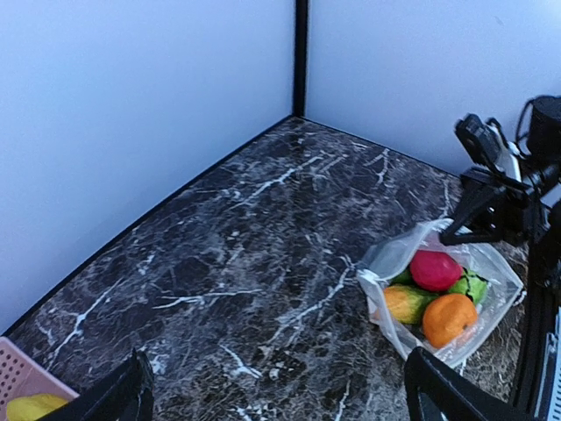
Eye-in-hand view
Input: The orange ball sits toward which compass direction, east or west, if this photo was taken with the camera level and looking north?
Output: east
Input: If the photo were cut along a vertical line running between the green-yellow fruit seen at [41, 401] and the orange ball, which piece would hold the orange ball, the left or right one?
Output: right
